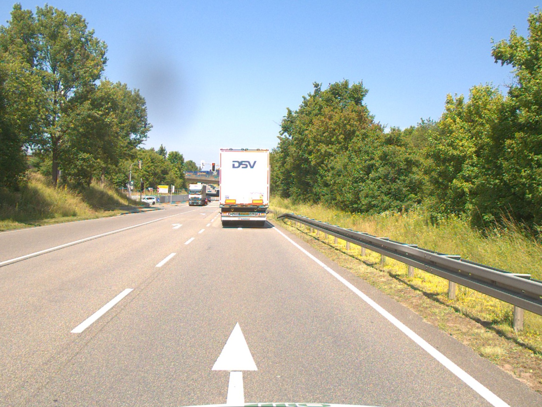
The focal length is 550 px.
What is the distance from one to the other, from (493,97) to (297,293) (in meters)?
14.2

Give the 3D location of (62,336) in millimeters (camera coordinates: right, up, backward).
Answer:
(-2290, -1395, -5968)

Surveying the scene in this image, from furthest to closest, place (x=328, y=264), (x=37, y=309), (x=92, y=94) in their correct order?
(x=92, y=94)
(x=328, y=264)
(x=37, y=309)

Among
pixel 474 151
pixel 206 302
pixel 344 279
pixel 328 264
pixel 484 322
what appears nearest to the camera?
pixel 484 322

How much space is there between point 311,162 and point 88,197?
852 inches

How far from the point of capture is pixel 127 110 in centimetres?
6307

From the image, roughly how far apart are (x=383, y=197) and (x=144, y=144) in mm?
44094

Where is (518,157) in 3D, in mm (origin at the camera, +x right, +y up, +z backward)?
(6466, 1136, -14441)

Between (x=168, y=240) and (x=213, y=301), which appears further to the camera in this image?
(x=168, y=240)

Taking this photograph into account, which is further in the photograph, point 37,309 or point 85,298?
point 85,298

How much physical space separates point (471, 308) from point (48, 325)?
556 cm

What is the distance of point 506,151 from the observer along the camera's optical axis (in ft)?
46.9

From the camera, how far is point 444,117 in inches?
807

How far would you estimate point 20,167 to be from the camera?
106 feet

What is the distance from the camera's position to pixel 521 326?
648 cm

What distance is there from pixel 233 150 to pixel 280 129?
4305 cm

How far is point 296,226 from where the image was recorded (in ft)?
97.8

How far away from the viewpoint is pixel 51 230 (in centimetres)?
2423

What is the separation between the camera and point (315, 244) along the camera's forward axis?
736 inches

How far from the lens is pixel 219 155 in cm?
2739

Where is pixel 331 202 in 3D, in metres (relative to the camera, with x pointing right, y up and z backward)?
(4.56, 0.09, -41.24)

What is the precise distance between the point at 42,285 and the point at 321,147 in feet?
125

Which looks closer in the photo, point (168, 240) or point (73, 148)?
point (168, 240)
